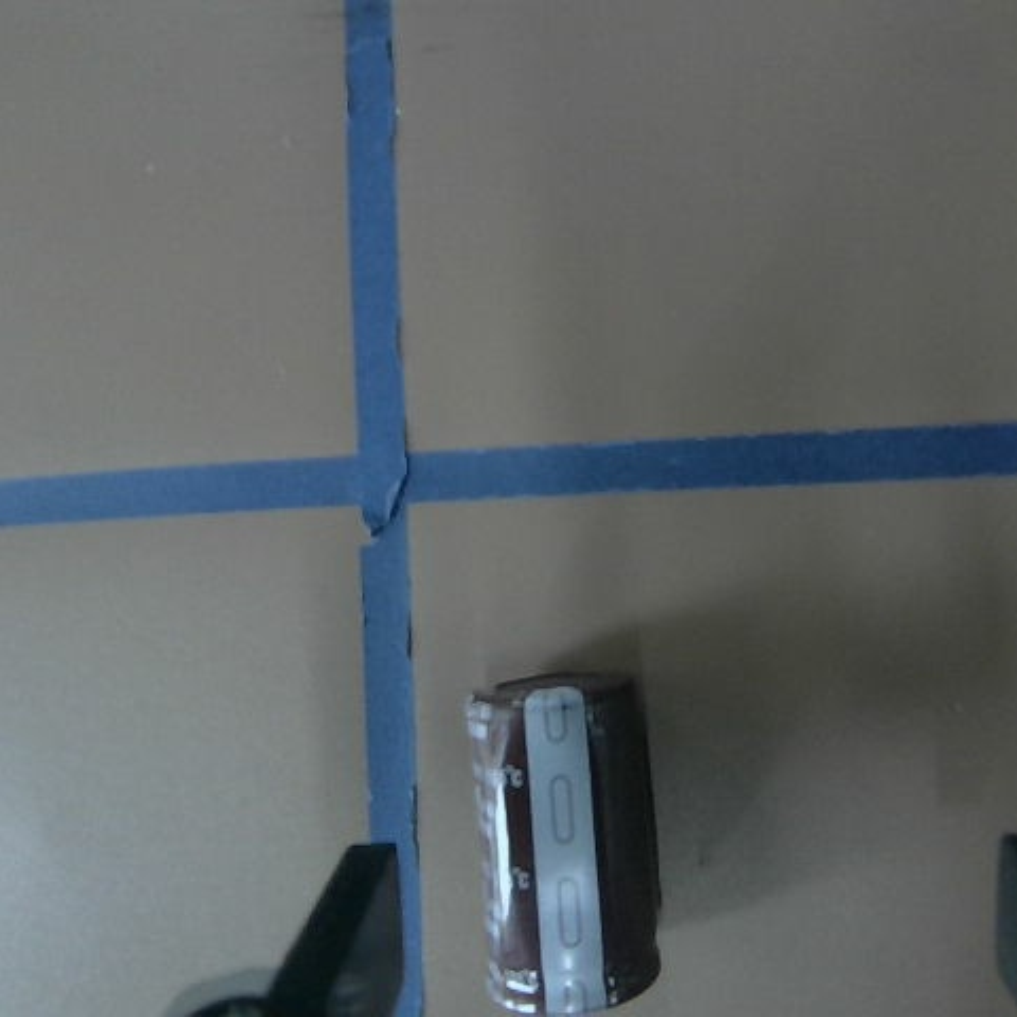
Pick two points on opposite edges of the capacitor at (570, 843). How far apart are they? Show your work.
Actual size ~ 2.9 cm
Opposite edges: (483, 850), (654, 837)
Size in pixels = sqrt((654 - 483)**2 + (850 - 837)**2) = 171 px
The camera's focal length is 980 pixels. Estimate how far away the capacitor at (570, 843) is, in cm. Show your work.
Depth = focal length * actual size / size in pixels = 980 * 2.9 / 171 = 16.6 cm
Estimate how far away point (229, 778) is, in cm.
19.6
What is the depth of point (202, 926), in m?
0.196
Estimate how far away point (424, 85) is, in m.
0.194
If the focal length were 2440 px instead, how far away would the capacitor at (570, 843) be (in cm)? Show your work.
Depth = focal length * actual size / size in pixels = 2440 * 2.9 / 171 = 41.4 cm
